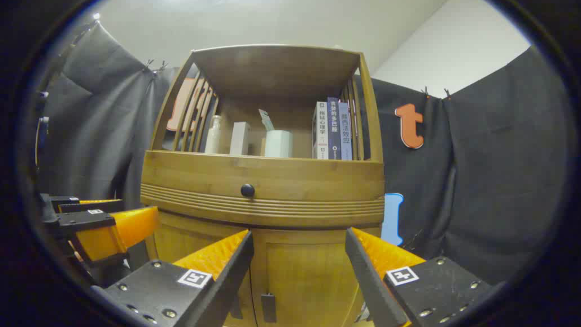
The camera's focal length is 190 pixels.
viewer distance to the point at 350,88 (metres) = 0.542
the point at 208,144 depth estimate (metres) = 0.488
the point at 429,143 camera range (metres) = 0.693
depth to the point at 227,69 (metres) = 0.524
